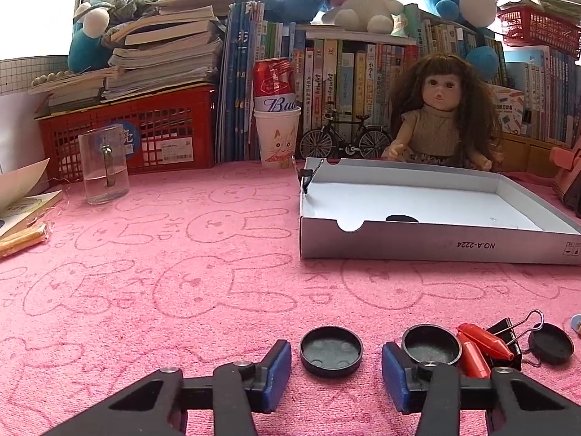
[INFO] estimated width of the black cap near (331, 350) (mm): 34
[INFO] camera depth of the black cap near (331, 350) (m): 0.177
